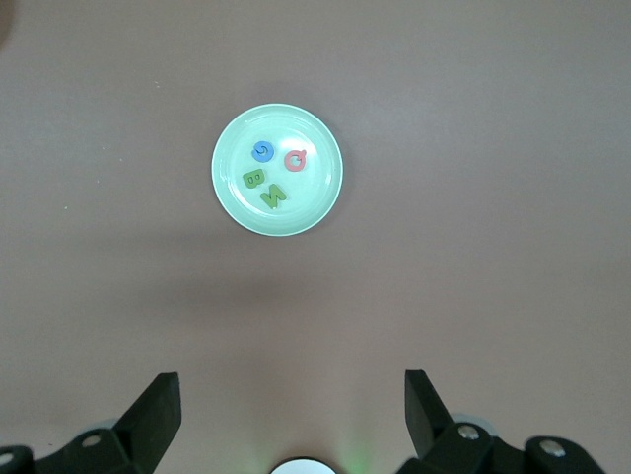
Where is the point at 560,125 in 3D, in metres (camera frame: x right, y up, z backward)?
(0.380, 0.176, -0.591)

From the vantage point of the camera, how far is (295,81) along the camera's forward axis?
22.79 inches

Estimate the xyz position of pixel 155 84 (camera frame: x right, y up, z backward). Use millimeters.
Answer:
(-248, 235, -578)

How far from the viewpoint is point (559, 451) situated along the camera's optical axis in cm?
9.3

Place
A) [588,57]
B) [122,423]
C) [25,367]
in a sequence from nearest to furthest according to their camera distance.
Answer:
1. [122,423]
2. [588,57]
3. [25,367]

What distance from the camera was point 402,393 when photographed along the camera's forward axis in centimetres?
67.5

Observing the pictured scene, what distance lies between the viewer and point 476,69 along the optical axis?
1.889 ft

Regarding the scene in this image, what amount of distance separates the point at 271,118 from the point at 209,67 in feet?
0.392

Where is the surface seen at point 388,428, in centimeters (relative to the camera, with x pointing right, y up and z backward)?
(12.9, -34.4, -68.9)

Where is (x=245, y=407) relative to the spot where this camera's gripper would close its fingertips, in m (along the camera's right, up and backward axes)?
(-0.119, -0.242, -0.515)

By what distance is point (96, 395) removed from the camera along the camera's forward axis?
67.4 cm

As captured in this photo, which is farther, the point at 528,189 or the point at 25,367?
the point at 25,367

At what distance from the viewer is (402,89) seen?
0.581 metres

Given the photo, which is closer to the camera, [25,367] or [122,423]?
[122,423]

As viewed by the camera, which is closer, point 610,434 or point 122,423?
point 122,423

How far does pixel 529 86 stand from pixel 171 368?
74.8cm

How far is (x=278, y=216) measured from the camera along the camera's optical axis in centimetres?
60.8

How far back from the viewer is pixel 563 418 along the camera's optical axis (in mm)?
687

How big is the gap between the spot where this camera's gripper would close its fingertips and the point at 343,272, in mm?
473

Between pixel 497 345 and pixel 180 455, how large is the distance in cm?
60.5

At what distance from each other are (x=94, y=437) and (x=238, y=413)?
63.8 centimetres

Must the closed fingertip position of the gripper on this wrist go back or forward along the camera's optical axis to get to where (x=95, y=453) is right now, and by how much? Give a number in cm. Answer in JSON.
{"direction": "back", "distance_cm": 6.6}

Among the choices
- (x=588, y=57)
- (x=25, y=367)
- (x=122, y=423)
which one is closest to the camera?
(x=122, y=423)

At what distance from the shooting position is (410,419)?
0.450ft

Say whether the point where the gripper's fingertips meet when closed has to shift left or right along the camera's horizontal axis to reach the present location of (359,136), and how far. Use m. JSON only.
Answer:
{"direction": "right", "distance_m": 0.076}

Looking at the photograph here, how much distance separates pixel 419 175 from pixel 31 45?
2.037 feet

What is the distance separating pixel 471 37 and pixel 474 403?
61.0cm
